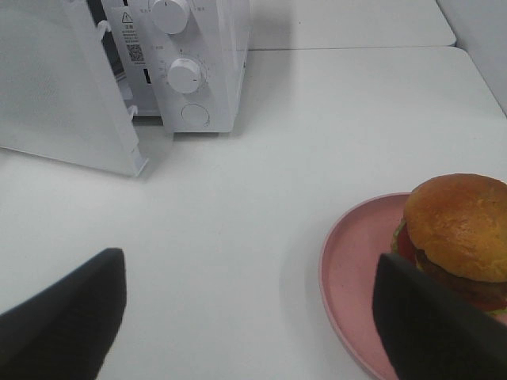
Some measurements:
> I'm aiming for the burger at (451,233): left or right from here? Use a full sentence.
In the photo, the burger at (451,233) is found to the right of the gripper.
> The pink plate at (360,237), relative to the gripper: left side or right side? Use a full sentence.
Relative to my fingers, the pink plate at (360,237) is on my right.
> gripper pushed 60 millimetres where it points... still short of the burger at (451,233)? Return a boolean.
True
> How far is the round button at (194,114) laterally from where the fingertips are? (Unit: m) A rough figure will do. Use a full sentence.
Laterally, the round button at (194,114) lies away from the gripper tips by 0.07 metres left.
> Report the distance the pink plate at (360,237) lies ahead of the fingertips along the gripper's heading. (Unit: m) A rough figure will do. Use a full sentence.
Only counting the approach direction, the pink plate at (360,237) is forward of the fingertip plane by 0.24 metres.
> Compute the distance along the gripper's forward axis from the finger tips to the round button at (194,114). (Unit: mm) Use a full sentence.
The approach depth from the fingertips to the round button at (194,114) is about 404 millimetres.
